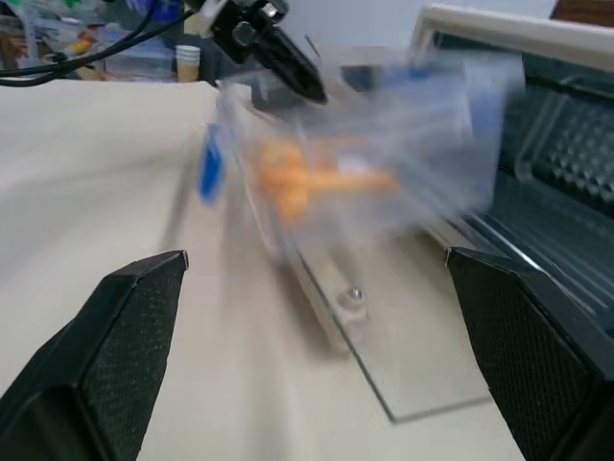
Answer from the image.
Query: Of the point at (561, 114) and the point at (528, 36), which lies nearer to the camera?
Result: Depth-wise, of the point at (561, 114) and the point at (528, 36), the nearer is the point at (528, 36).
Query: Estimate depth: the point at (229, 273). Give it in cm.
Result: The point at (229, 273) sits 27.8 cm from the camera.
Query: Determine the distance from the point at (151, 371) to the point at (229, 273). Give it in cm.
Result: Measured point to point, the point at (151, 371) and the point at (229, 273) are 20.2 cm apart.
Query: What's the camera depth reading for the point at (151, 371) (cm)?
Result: The point at (151, 371) has a depth from the camera of 7.7 cm.
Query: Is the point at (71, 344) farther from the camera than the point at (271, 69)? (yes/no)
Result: no
